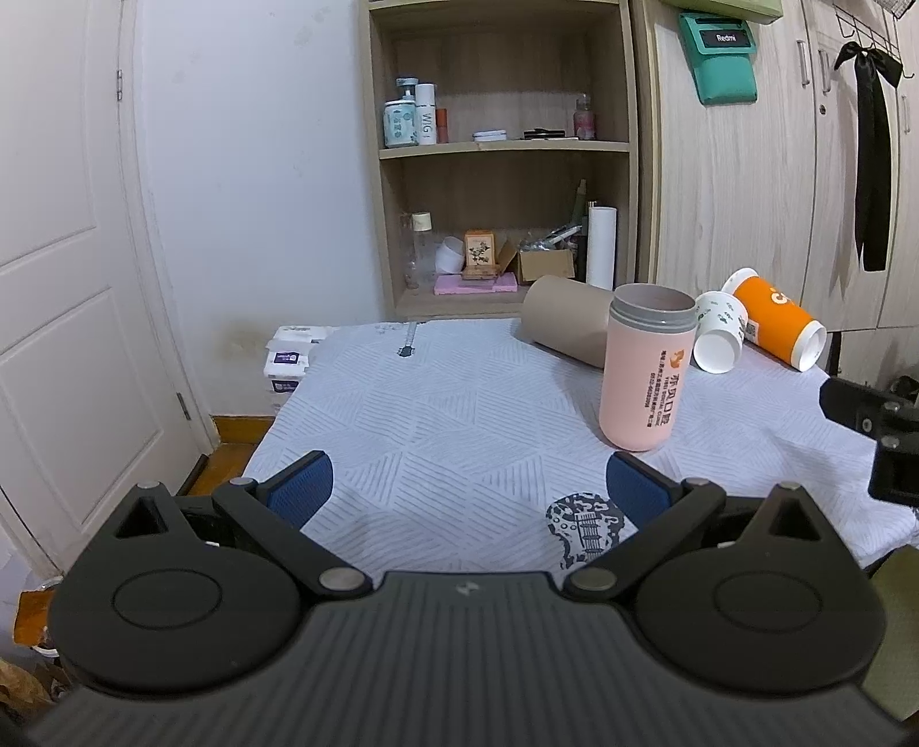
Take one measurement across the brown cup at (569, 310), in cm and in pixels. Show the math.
Physical size: about 7.4 cm
Edge pixels: (557, 351), (578, 282)
Size in the image = sqrt((578 - 557)^2 + (351 - 282)^2) = 72 px
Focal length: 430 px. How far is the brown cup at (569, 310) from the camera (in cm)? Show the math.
Distance from the camera = focal length * physical size / size in the image = 430 * 7.4 / 72 = 44.2 cm
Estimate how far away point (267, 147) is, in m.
0.99
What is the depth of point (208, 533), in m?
0.08
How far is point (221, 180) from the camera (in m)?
1.02
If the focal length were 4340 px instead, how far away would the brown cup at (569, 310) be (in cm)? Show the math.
Distance from the camera = focal length * physical size / size in the image = 4340 * 7.4 / 72 = 446.1 cm
